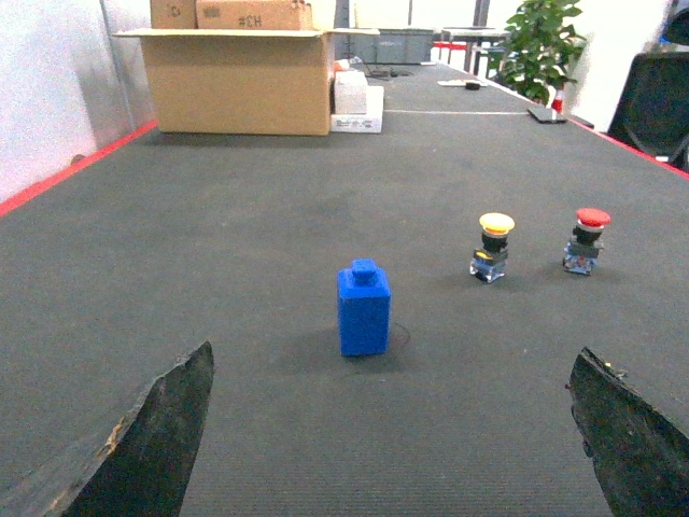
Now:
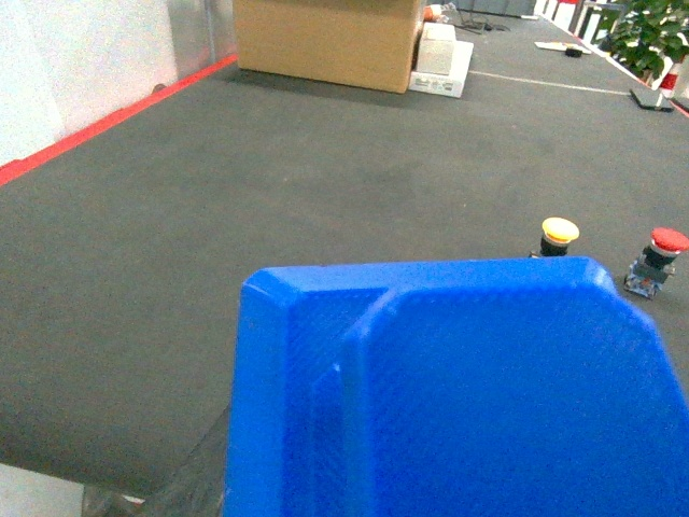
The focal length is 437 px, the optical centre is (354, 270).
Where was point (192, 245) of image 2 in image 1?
[133, 298]
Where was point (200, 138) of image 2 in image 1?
[128, 198]
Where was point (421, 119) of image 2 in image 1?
[347, 154]
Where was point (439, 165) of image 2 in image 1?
[373, 191]
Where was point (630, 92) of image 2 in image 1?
[528, 111]
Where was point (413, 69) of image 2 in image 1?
[333, 112]
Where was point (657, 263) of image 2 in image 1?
[587, 241]
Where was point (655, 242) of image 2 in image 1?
[581, 222]
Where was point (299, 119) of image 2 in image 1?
[229, 169]
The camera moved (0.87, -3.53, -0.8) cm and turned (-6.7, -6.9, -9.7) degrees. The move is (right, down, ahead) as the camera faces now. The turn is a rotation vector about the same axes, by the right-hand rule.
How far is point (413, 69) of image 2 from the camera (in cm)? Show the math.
Match in image 1: (333, 112)
Lens distortion: small
With the camera's turn undone = (333, 112) rotated by (6.7, 6.9, 9.7) degrees = (419, 54)
Parallax in y = 54 - 69 = -15 px
Pixels from centre = 54 - 270 = -216 px
Depth = (focal length * move down - pixels from centre * move ahead) / parallax = (437 * (-3.53) - (-216) * (-0.8)) / (-15) = (-1542.61 - 172.8) / (-15) = -1715.41 / (-15) = 114.4 cm
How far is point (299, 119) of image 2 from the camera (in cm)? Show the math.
Match in image 1: (229, 169)
Lens distortion: small
With the camera's turn undone = (229, 169) rotated by (6.7, 6.9, 9.7) degrees = (304, 101)
Parallax in y = 101 - 119 = -18 px
Pixels from centre = 101 - 270 = -169 px
Depth = (focal length * move down - pixels from centre * move ahead) / parallax = (437 * (-3.53) - (-169) * (-0.8)) / (-18) = (-1542.61 - 135.2) / (-18) = -1677.81 / (-18) = 93.2 cm
